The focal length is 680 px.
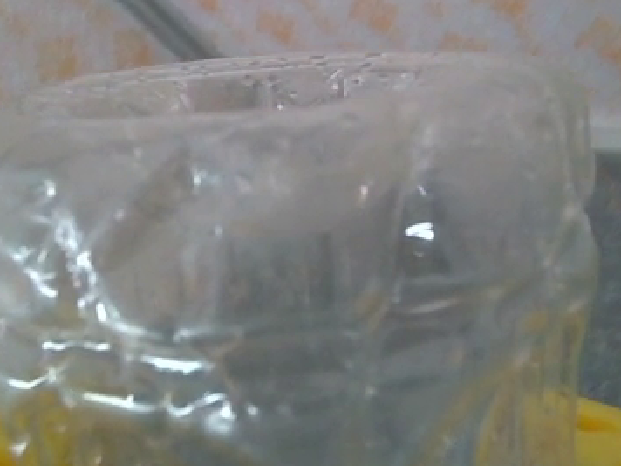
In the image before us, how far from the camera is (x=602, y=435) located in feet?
0.253

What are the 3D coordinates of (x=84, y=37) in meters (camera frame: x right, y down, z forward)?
(-0.256, -0.222, 0.760)

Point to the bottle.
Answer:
[288, 308]

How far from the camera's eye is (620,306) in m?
0.522

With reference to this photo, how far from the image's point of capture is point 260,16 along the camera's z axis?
2.414 ft

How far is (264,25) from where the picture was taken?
0.752 meters

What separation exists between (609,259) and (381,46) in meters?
0.304

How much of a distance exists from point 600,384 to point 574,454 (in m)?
0.476

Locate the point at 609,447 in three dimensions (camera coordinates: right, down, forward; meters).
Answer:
(0.032, 0.023, 0.074)

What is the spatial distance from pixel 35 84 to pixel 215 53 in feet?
0.734

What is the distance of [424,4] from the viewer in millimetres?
594

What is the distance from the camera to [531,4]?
53.4 centimetres

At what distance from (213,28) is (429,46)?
0.955 feet

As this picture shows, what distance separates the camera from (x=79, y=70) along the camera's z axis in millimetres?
761

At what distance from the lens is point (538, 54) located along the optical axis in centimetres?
58.5
